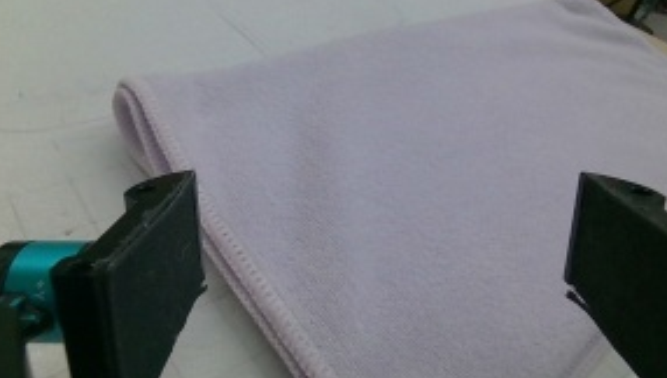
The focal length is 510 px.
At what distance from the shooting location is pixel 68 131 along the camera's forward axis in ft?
0.67

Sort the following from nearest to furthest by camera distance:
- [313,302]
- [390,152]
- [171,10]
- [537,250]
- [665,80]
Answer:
1. [313,302]
2. [537,250]
3. [390,152]
4. [171,10]
5. [665,80]

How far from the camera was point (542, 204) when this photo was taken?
0.23 metres

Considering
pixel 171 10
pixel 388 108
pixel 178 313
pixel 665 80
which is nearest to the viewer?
pixel 178 313

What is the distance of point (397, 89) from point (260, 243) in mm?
131

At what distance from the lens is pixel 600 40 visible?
39.6 cm

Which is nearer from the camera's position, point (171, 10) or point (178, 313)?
point (178, 313)

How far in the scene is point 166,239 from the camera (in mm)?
81

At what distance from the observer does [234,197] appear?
187mm

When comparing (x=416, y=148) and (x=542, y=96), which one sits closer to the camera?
(x=416, y=148)

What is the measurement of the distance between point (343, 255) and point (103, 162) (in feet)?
0.33

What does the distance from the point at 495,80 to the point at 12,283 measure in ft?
0.93

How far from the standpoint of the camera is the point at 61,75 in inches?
9.08

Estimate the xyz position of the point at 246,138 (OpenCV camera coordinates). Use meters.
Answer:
(-0.036, -0.021, 0.211)

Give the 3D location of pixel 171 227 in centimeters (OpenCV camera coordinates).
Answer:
(-2.6, 0.6, 8.3)

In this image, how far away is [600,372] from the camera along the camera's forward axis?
0.17m

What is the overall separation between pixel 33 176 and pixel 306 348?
0.391ft

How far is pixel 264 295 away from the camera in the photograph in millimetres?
152

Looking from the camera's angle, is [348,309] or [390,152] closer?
[348,309]

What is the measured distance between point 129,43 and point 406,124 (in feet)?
0.49

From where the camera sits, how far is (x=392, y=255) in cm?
18.8

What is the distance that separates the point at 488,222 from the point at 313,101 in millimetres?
98

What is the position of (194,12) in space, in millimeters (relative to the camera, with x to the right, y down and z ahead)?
(-84, -107, 303)
